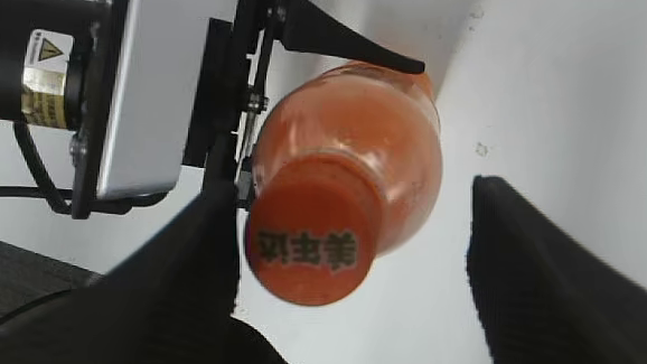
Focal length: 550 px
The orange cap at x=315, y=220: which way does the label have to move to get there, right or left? right
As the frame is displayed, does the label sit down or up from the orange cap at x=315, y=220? up
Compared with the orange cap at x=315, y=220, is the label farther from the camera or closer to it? farther
